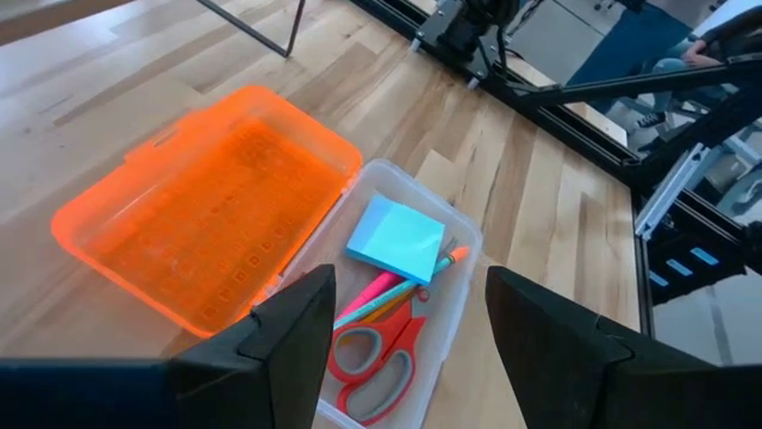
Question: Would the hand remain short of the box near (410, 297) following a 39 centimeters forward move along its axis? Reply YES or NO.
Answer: NO

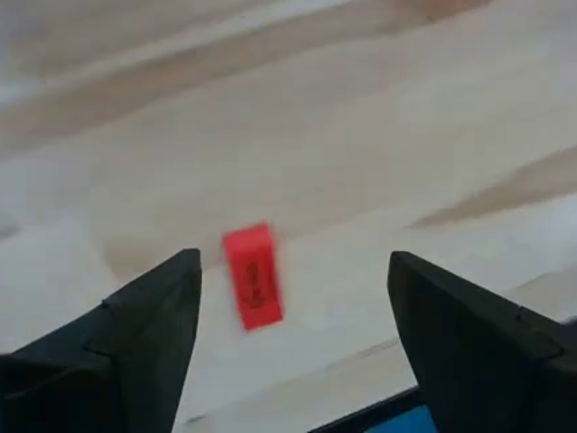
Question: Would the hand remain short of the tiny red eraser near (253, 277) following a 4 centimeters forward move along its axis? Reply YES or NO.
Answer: YES

